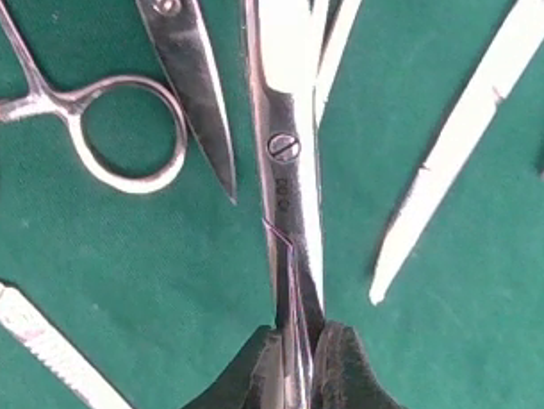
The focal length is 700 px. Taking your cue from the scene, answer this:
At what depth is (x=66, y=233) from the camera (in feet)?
0.55

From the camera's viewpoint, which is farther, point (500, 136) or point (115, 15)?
point (500, 136)

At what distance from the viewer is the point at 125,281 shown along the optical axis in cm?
18.0

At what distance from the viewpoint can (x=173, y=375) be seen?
0.20 metres

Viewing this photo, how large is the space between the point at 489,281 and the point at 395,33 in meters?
0.09

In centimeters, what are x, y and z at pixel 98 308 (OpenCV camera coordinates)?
(-4.4, 2.7, 18.3)

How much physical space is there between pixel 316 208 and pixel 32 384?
0.368ft

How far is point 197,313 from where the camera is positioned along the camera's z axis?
0.19 m

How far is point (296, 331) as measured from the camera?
13.3 centimetres

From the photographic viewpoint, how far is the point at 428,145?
0.17m

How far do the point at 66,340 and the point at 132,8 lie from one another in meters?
0.09

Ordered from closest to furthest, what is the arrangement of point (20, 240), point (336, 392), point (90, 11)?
point (336, 392) < point (90, 11) < point (20, 240)

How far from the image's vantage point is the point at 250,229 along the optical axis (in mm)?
178

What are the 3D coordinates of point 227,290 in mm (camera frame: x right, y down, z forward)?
(-12, 23, 188)

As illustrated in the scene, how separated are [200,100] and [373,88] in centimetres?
4.0

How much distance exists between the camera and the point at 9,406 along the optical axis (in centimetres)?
19.5

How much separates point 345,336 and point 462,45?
7.5 centimetres

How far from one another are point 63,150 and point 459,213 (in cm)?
10.3

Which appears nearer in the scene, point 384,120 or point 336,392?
point 336,392

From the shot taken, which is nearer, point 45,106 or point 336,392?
point 336,392

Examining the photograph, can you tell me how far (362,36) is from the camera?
15.5 centimetres

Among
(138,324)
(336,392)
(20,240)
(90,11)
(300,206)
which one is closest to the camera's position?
(336,392)

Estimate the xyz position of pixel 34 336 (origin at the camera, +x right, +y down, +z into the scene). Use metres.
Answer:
(-0.061, 0.034, 0.183)
